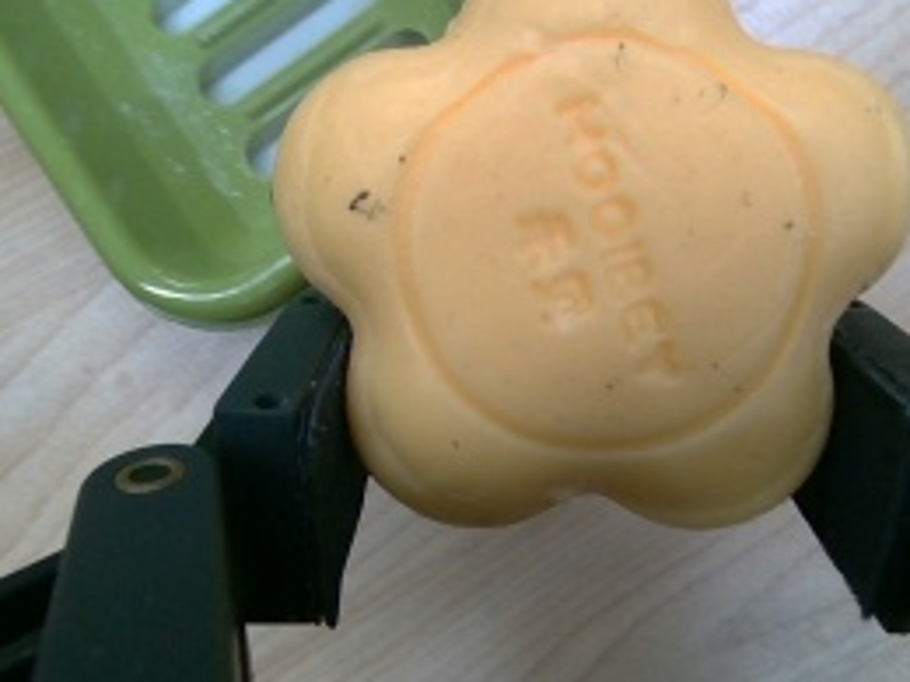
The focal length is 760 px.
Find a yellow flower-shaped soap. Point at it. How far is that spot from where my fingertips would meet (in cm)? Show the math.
Where the fingertips would meet: at (561, 339), depth ≈ 11.2 cm
Yellow flower-shaped soap: at (600, 187), depth ≈ 5.8 cm
Forward = object depth - fingertip depth = 5.8 - 11.2 = -5.4 cm
Right of the fingertips ≈ -0.2 cm
Down from the fingertips ≈ -1.3 cm
Total distance = sqrt(forward^2 + right^2 + down^2) = sqrt((-5.4)^2 + (-0.2)^2 + (-1.3)^2) = 5.6 cm
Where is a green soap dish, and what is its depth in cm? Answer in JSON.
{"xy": [152, 19], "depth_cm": 15.6}
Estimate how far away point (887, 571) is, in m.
0.07
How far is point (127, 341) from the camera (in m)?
0.16
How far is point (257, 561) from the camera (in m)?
0.07
